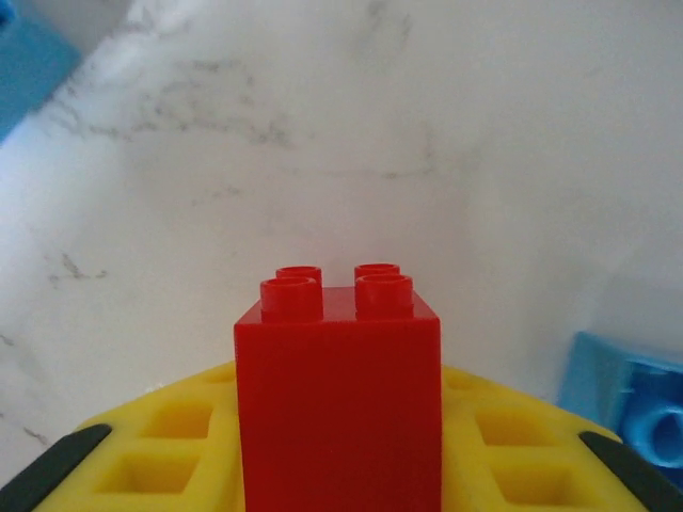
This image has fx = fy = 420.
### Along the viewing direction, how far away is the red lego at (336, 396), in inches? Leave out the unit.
2.5

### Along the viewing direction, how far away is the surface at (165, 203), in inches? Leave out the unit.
4.1

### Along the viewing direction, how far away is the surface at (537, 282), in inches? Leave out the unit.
4.2

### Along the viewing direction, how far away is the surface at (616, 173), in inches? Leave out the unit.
4.1

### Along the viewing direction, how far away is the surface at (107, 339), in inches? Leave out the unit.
4.2

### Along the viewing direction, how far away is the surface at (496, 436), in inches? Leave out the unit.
2.7

